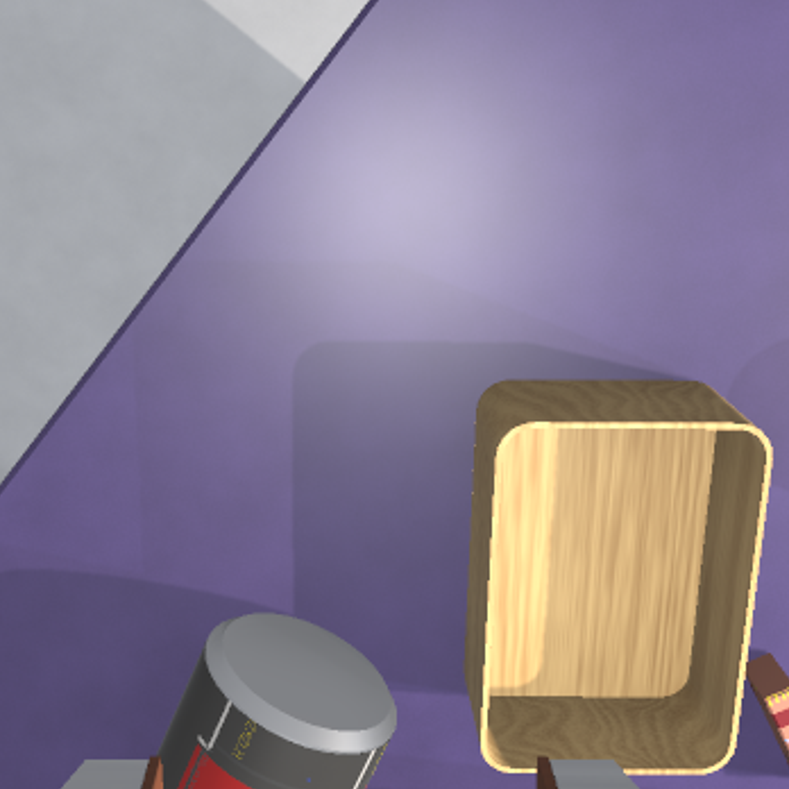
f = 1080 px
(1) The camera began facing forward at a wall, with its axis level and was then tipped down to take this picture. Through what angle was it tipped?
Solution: 72°
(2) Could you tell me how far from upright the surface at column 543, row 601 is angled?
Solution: 90°
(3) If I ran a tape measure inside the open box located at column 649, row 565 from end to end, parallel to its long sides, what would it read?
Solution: 0.115 m
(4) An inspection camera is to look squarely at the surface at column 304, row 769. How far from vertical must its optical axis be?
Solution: 9°
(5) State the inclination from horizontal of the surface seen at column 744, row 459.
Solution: 90°
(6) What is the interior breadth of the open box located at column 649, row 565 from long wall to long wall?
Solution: 0.077 m
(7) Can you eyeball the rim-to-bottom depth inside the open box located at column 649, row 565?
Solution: 0.040 m
